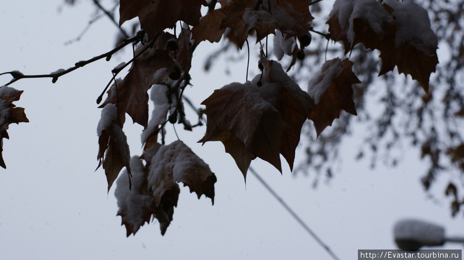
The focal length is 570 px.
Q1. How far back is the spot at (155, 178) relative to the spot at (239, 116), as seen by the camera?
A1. 15.3 centimetres

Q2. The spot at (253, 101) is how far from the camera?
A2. 78.7 centimetres

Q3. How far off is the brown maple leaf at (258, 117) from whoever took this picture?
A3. 76.4 centimetres

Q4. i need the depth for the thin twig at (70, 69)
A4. 82.3 centimetres

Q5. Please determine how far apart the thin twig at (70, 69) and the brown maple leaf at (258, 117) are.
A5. 28.1 centimetres

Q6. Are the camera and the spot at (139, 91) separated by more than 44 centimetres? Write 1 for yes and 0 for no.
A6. 1

